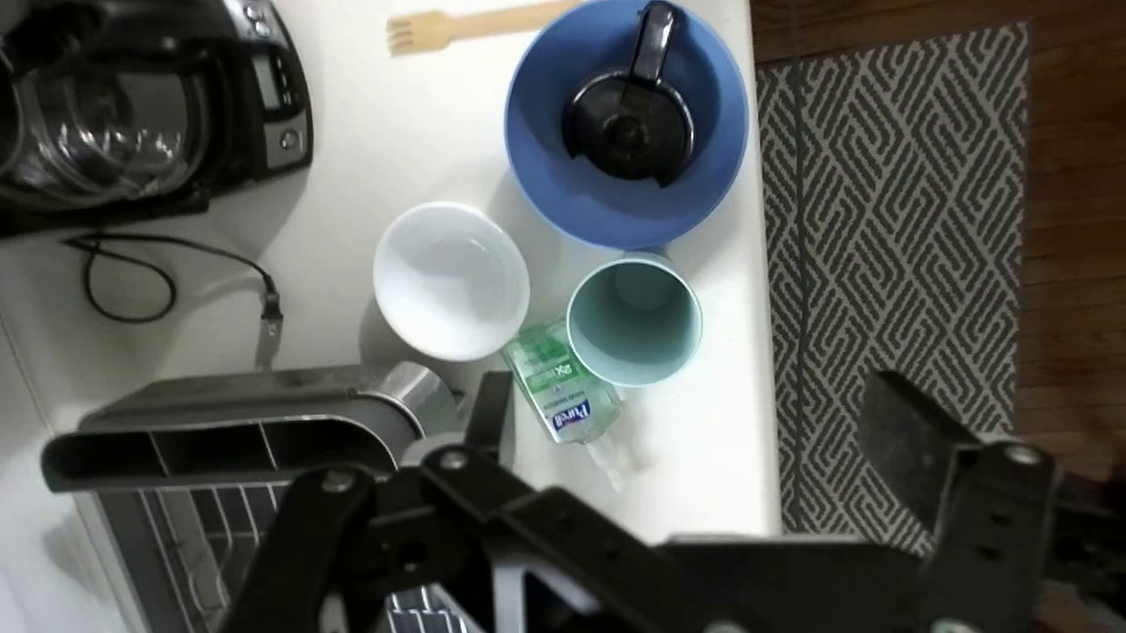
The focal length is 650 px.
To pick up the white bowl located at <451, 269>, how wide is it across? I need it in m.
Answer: 0.137
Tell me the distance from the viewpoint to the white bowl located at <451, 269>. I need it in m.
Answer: 0.567
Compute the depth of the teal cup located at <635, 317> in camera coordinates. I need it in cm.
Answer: 53.3
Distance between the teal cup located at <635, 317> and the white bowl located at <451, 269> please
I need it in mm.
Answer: 167
